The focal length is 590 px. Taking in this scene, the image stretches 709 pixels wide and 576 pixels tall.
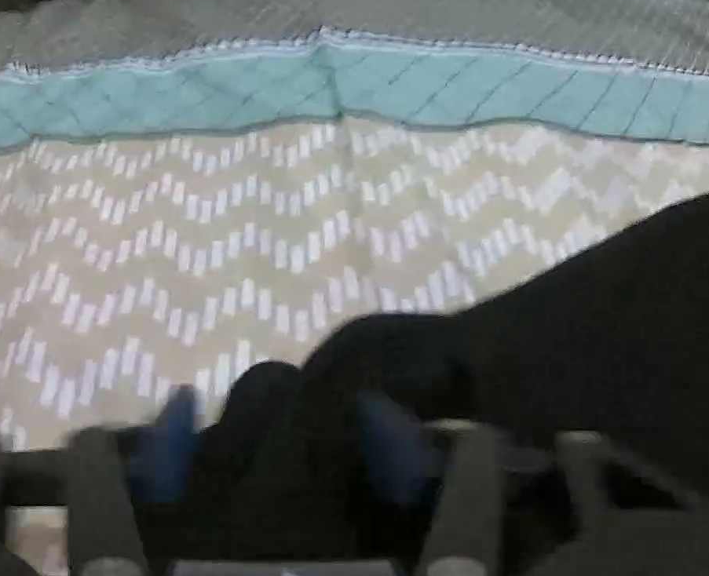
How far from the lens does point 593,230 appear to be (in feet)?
0.868

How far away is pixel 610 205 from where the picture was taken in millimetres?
278

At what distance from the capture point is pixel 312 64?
331 millimetres

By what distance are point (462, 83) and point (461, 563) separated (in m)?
0.313

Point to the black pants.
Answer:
[701,321]

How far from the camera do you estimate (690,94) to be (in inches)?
14.22

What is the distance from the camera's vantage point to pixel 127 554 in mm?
61

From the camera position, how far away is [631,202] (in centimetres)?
28.3

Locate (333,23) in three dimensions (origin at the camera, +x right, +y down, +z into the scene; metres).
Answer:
(-0.011, -0.176, 0.364)

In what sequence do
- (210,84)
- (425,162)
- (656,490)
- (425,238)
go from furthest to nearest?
(210,84) → (425,162) → (425,238) → (656,490)

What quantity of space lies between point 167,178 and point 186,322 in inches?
3.56

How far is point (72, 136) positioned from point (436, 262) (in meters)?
0.208

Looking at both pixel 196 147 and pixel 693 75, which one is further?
pixel 693 75

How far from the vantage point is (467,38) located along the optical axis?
366 millimetres

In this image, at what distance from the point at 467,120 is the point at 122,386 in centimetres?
22.5

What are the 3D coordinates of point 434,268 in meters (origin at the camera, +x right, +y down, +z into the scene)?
(0.033, -0.008, 0.238)

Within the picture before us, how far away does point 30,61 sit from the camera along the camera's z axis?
1.119 feet

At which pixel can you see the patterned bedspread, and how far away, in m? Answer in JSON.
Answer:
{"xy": [34, 274], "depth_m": 0.219}
